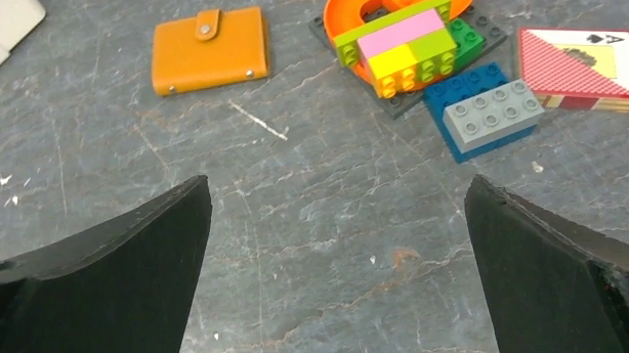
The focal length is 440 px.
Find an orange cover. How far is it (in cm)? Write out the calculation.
Position in the image: (209, 52)
Opposite edges: (152, 59), (266, 38)
Span in the image = √((266 - 152)² + (59 - 38)²) = 116 px
Real span ≈ 10.8 cm
Depth = focal length × real span / span in the image = 440 × 10.8 / 116 = 41.0 cm
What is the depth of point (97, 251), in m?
0.084
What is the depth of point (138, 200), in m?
0.365
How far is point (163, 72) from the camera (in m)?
0.399
